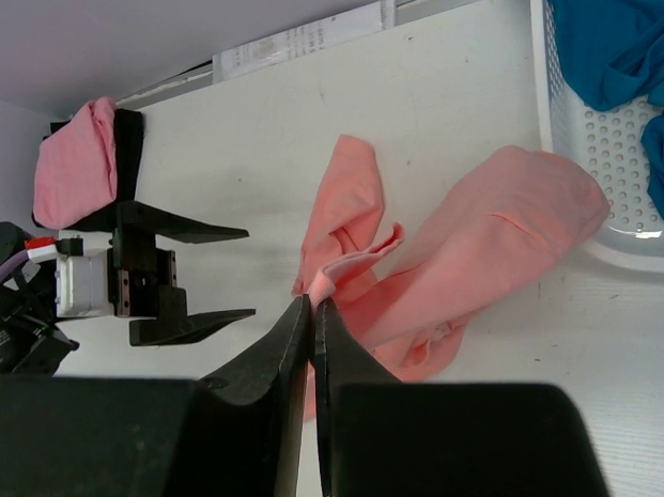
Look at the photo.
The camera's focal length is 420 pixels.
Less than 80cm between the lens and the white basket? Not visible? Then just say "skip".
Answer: Yes.
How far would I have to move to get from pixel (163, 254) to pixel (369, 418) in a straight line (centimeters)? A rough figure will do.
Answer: They're about 45cm apart.
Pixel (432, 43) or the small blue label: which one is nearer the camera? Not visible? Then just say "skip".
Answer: skip
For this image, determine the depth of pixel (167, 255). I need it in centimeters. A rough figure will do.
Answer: I'd say 45cm.
